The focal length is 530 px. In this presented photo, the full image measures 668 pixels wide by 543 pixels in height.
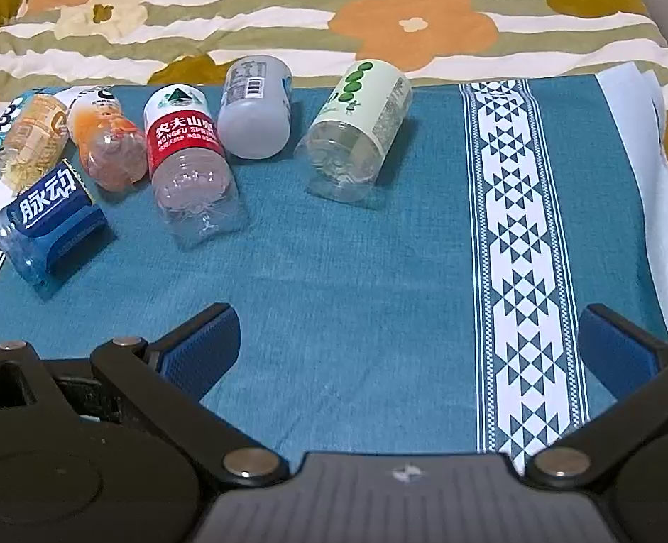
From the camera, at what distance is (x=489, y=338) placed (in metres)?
0.332

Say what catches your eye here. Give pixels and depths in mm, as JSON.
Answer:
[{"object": "green cup", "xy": [355, 130], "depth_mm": 367}, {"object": "plastic bottle", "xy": [187, 166], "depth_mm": 366}, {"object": "grey cup", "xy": [254, 108], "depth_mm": 396}, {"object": "blue cup", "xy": [49, 225], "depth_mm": 357}]

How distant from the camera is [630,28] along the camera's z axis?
73.3 centimetres

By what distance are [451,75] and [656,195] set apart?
19.63 inches

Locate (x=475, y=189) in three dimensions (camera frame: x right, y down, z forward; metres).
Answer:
(0.110, -0.063, 0.399)

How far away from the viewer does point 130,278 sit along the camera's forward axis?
0.385 metres

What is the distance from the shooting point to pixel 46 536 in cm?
4.7

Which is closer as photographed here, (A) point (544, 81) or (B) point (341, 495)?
(B) point (341, 495)

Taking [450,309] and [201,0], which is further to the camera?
[201,0]

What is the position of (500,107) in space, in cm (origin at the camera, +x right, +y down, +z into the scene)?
(14.9, -14.7, 44.6)

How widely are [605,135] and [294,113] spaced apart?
28.3 centimetres

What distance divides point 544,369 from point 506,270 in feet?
0.259

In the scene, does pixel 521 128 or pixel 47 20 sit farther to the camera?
pixel 47 20

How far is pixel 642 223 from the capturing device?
361 millimetres

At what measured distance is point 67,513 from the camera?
0.166 feet

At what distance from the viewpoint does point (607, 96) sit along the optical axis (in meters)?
0.444

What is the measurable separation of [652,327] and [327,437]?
225 mm

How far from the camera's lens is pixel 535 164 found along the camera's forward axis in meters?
0.407
